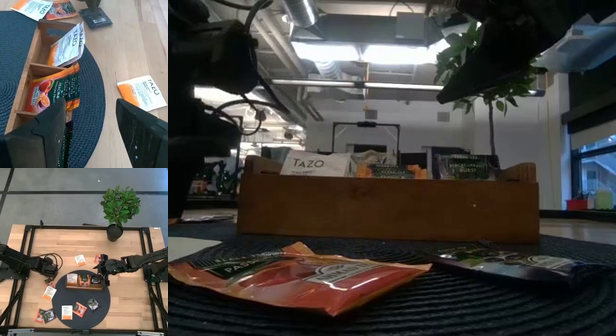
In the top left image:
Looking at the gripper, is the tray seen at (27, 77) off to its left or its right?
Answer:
That's left.
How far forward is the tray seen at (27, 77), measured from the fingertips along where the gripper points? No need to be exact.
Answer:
5 in from the fingertips.
